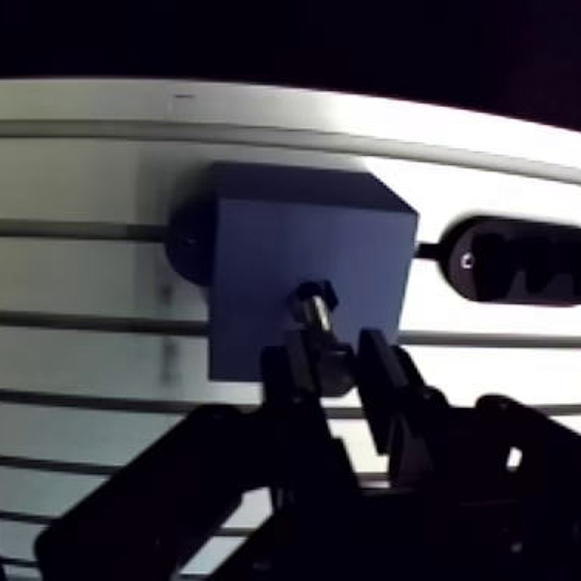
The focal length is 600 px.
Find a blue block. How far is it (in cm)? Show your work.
Position in the image: (317, 224)
Endpoints: (214, 272), (407, 272)
Size in pixels = 407 - 214 = 193 px
Physical size: about 7.3 cm
Distance = focal length * physical size / size in pixels = 600 * 7.3 / 193 = 22.7 cm
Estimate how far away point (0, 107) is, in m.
0.255
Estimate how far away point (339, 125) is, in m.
0.264
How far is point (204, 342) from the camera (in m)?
0.308
